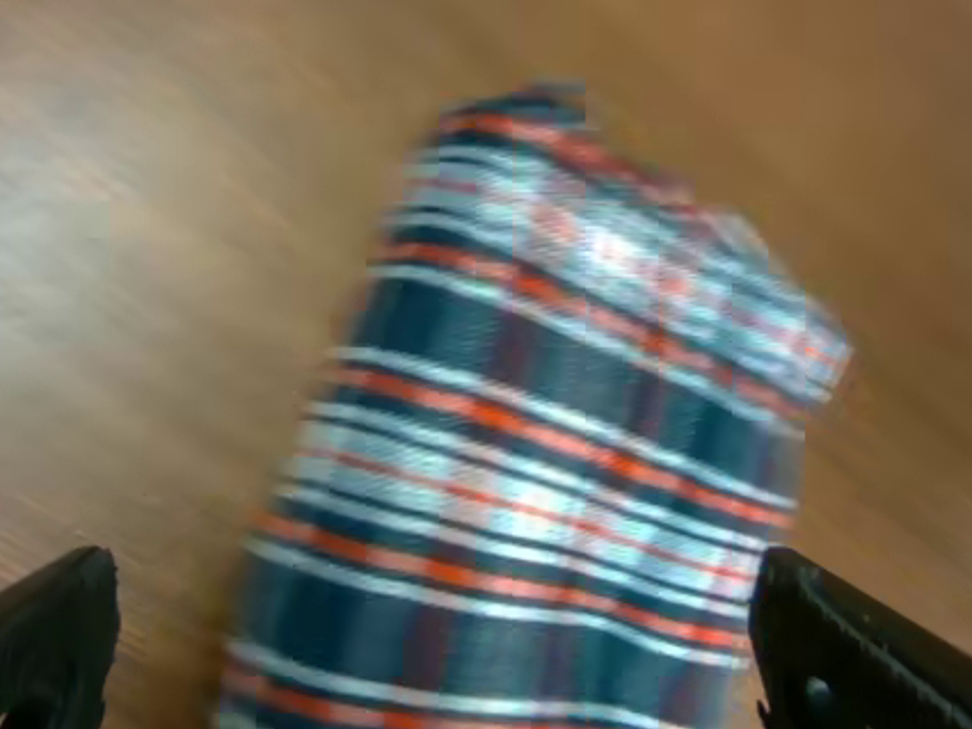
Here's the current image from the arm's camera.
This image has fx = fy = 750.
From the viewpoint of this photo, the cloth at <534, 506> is 7.8 inches away.
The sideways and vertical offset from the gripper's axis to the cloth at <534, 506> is 1.0 inches right and 2.3 inches down.
